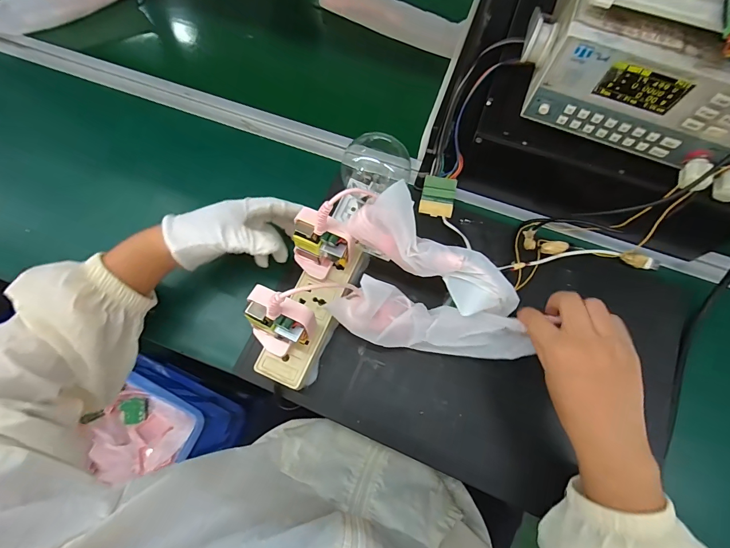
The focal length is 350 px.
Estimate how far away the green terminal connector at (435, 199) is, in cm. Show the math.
Edges: (441, 177), (434, 217)
Actual span ≈ 5.1 cm
Span in pixels = √((441 - 434)² + (217 - 177)²) = 41 px
Depth = focal length × actual span / span in pixels = 350 × 5.1 / 41 = 43.5 cm
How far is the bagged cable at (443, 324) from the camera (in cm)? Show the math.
Edges: (335, 299), (526, 356)
Actual span ≈ 20.0 cm
Span in pixels = √((526 - 335)² + (356 - 299)²) = 199 px
Depth = focal length × actual span / span in pixels = 350 × 20.0 / 199 = 35.2 cm
